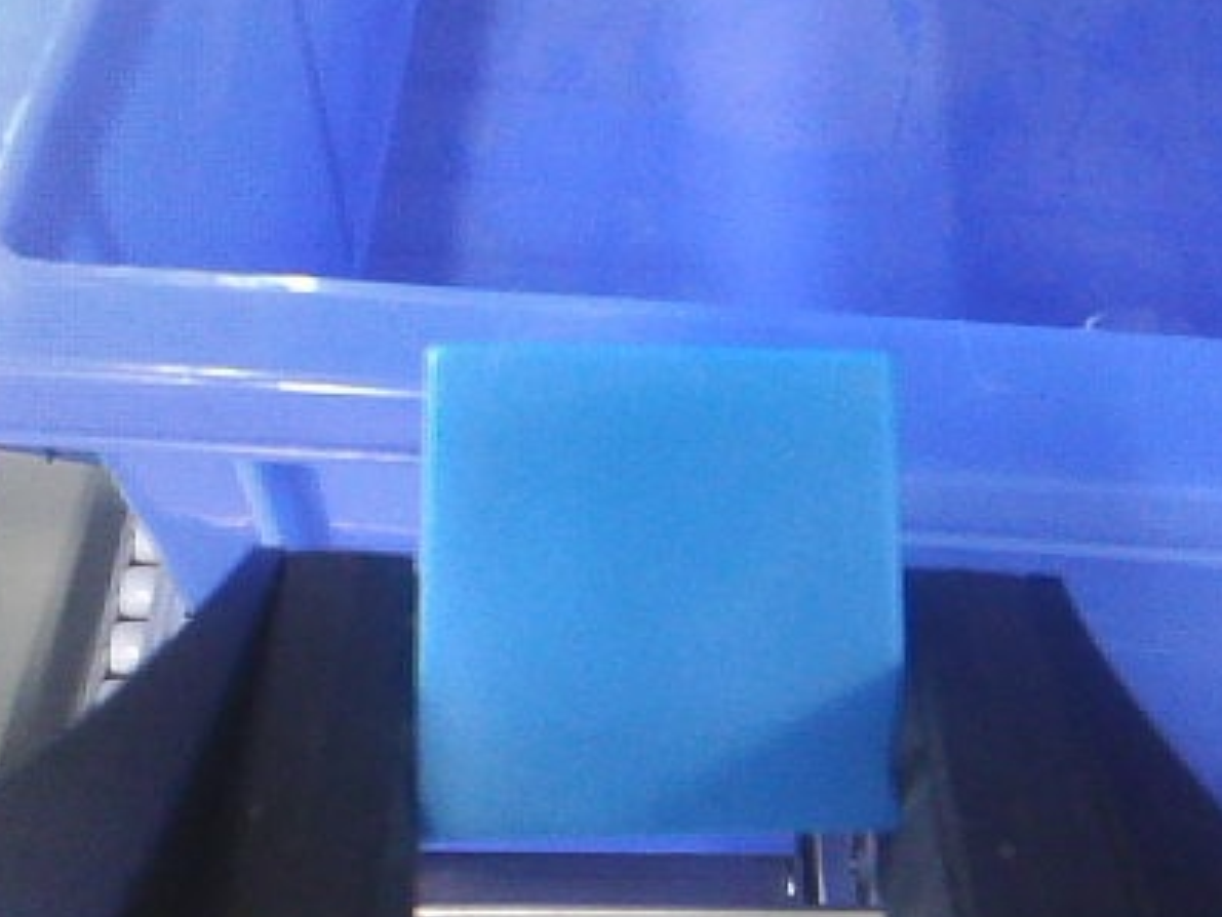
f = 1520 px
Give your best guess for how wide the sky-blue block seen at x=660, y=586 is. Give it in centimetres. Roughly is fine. about 3 cm
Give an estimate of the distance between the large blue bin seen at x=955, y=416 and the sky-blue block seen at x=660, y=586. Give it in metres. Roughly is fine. about 0.08 m
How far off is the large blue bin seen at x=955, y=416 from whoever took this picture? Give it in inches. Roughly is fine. about 7 in
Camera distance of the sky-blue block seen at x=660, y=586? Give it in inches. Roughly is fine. about 4 in
